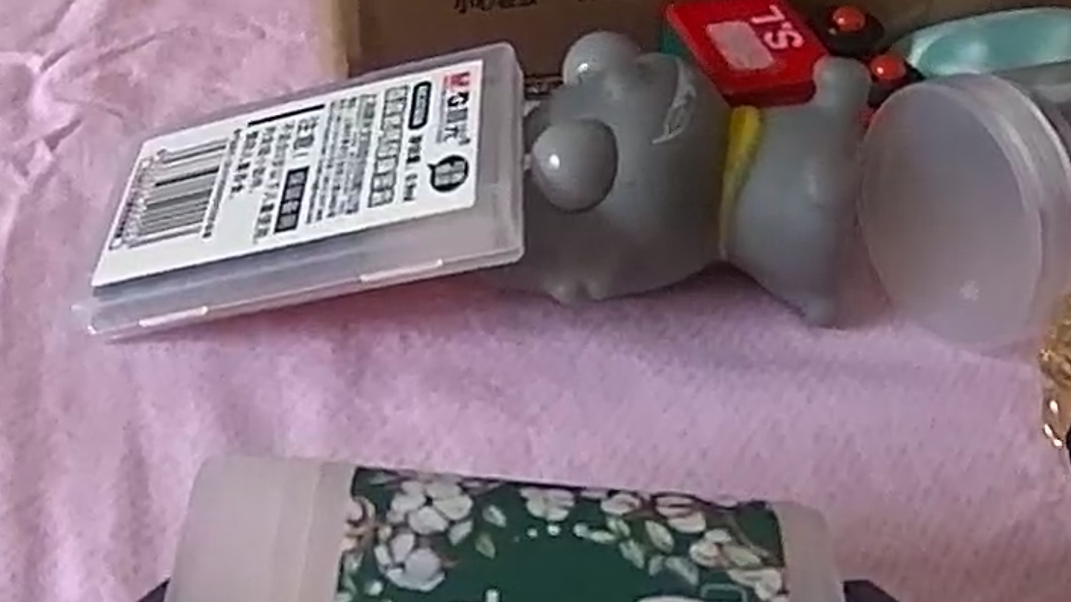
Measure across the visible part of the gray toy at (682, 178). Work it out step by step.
True size ≈ 5.8 cm
Edge pixels: (527, 161), (854, 197)
Size in pixels = sqrt((854 - 527)^2 + (197 - 161)^2) = 329 px
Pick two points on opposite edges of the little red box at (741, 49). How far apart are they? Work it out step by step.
True size ≈ 3.4 cm
Edge pixels: (671, 49), (822, 49)
Size in pixels = 822 - 671 = 151 px
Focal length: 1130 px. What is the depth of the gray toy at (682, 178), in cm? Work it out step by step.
Distance from the camera = focal length * true size / size in pixels = 1130 * 5.8 / 329 = 19.9 cm
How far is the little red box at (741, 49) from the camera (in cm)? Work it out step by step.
Distance from the camera = focal length * true size / size in pixels = 1130 * 3.4 / 151 = 25.4 cm
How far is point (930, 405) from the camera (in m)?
0.207
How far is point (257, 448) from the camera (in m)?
0.193
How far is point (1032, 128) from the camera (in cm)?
18.5
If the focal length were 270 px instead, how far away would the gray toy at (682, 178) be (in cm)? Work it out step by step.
Distance from the camera = focal length * true size / size in pixels = 270 * 5.8 / 329 = 4.8 cm
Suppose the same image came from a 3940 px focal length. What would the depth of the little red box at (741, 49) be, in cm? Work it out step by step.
Distance from the camera = focal length * true size / size in pixels = 3940 * 3.4 / 151 = 88.7 cm
